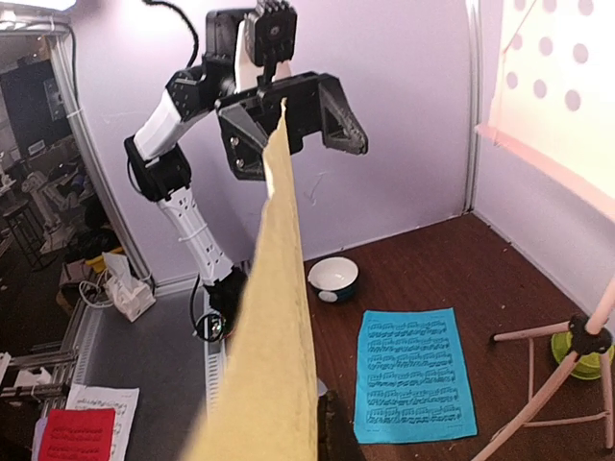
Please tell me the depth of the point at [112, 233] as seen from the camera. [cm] Maybe 92.1cm.
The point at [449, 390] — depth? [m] It's roughly 0.504m from the lens.
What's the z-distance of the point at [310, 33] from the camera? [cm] Approximately 63.6cm.
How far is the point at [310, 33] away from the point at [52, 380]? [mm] It comes to 1056mm.
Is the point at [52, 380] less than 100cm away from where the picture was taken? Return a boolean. True
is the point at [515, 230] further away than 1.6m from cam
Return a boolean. False
